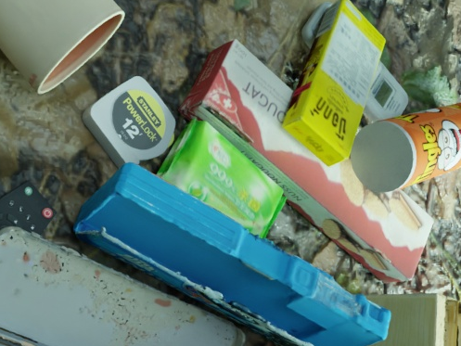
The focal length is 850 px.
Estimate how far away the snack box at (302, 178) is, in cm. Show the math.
Edge pixels: (201, 70), (421, 256)
Physical size: about 25.9 cm
Size in pixels = sqrt((421 - 201)^2 + (256 - 70)^2) = 288 px
Depth = focal length * physical size / size in pixels = 850 * 25.9 / 288 = 76.4 cm
